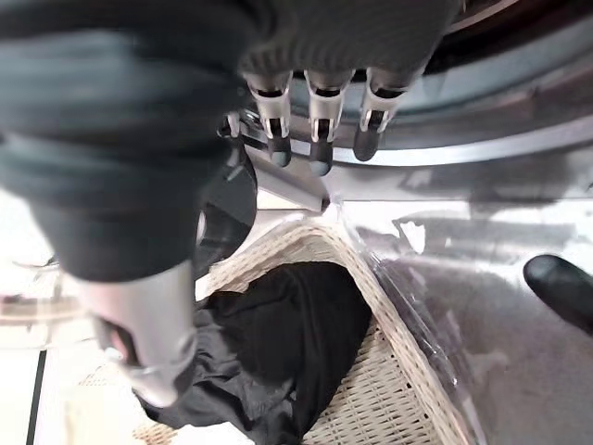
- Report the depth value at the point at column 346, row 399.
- Its depth is about 12.6in.
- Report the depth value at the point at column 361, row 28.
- Its depth is about 2.5in.
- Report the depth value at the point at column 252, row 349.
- Its depth is about 10.6in.
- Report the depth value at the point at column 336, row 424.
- Its depth is about 12.4in.
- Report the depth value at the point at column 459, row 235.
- Its depth is about 19.5in.
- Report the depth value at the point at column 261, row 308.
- Its depth is about 11.2in.
